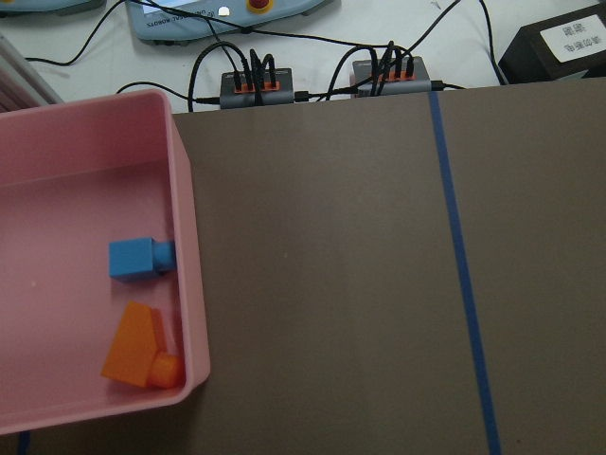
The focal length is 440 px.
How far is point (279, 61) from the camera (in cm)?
60.8
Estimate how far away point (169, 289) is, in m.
0.40
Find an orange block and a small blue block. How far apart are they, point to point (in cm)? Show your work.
Orange block: pixel (137, 360), depth ~ 35.5 cm
Small blue block: pixel (144, 258), depth ~ 37.9 cm
Gap in the image plane ~ 8.1 cm
Depth gap = 37.9 - 35.5 = 2.4 cm
Straight-line distance = sqrt(gap in the image plane**2 + depth gap**2) = sqrt(8.1**2 + 2.4**2) = 8.4 cm
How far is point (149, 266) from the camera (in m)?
0.38
